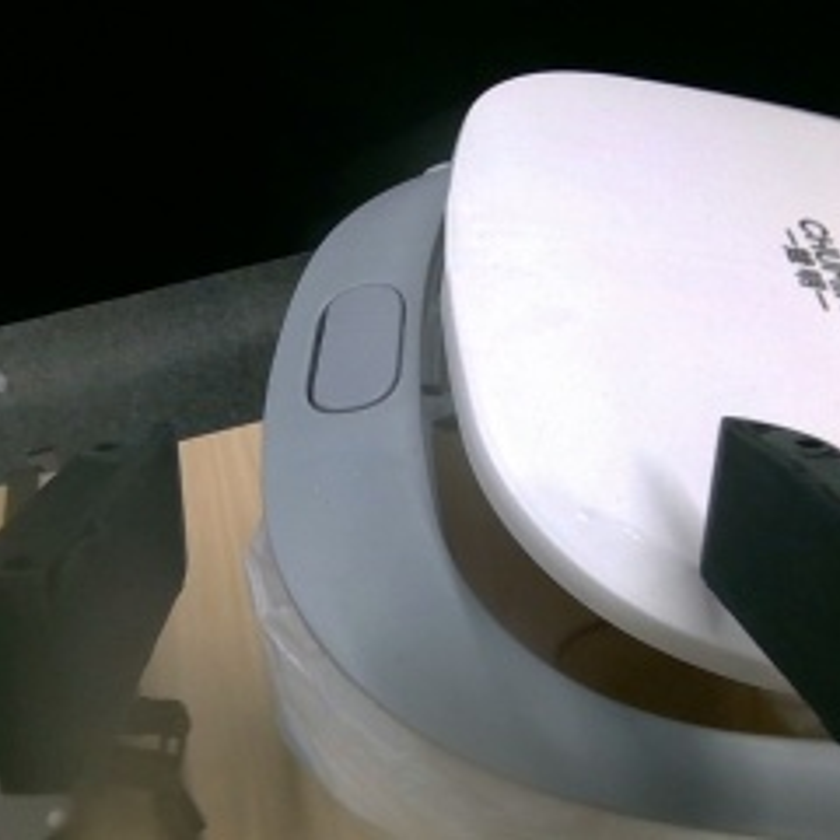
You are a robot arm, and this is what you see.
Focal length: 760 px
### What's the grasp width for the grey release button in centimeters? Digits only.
2.0

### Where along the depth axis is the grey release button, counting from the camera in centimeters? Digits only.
17.5

